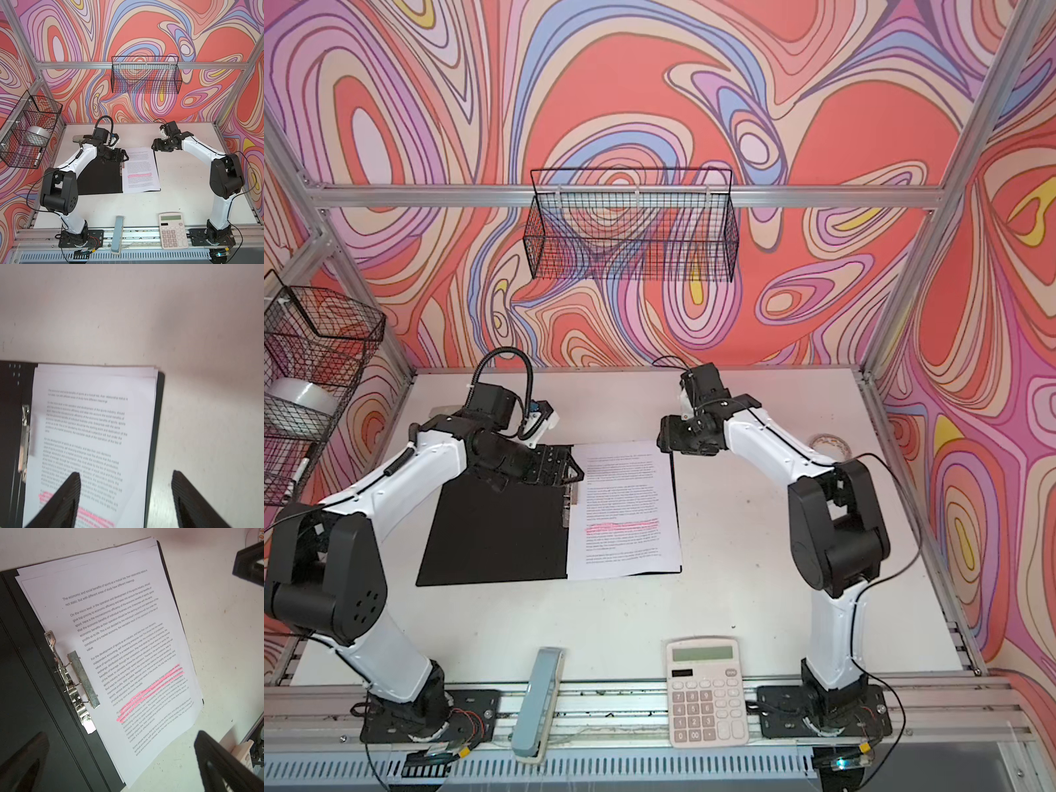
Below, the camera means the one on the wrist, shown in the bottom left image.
lateral correction for the metal clip at (75, 683)	left
the metal clip at (75, 683) along-axis offset from the fingertips	9 centimetres
